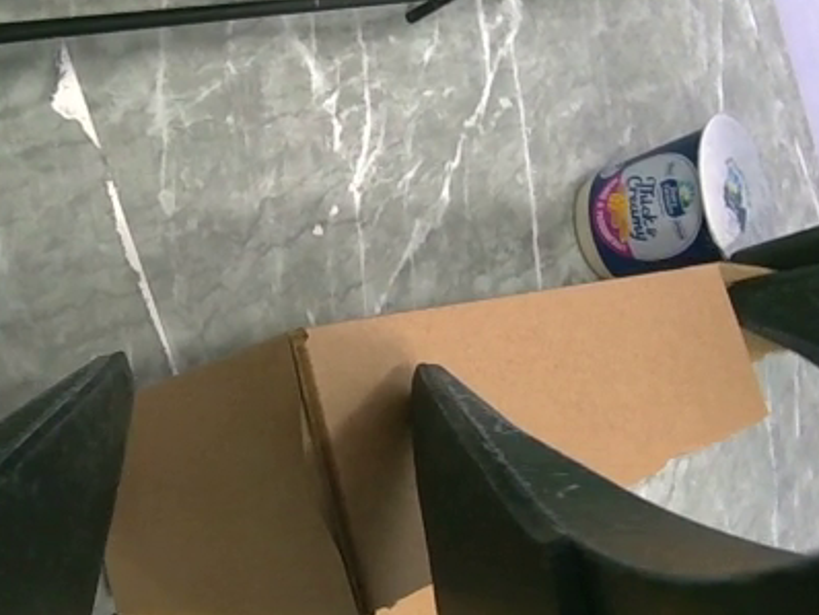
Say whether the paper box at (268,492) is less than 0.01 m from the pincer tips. no
